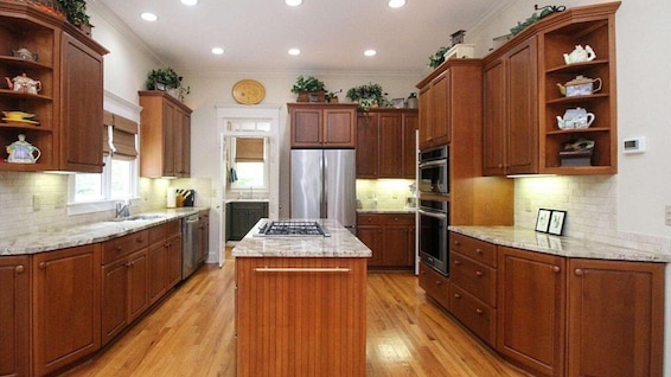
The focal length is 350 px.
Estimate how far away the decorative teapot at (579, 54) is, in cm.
243.6
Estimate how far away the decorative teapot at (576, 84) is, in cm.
244.4
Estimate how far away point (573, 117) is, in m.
2.486
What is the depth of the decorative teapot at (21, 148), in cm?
240.2
